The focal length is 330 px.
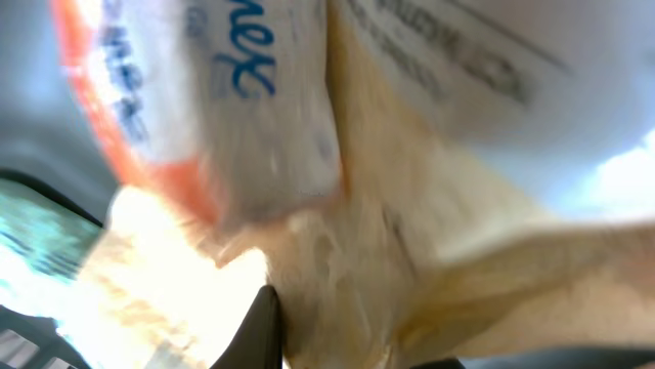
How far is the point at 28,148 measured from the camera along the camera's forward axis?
0.13m

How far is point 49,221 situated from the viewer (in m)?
0.14

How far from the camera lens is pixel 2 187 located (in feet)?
0.44

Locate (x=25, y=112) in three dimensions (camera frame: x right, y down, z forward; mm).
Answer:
(-112, -27, 122)

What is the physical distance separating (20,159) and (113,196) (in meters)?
0.04

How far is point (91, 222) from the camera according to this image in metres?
0.15

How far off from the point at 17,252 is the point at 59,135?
5.7 cm

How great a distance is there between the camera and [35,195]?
0.461 feet

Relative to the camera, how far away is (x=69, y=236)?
14.4 cm

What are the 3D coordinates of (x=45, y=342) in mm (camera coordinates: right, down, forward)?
(-160, 89, 186)

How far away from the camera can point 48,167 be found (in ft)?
0.45

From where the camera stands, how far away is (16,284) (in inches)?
5.96

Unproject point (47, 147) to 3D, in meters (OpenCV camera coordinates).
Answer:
(-0.112, -0.015, 0.131)

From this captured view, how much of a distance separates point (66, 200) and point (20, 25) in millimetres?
73

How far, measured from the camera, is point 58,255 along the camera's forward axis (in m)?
0.14
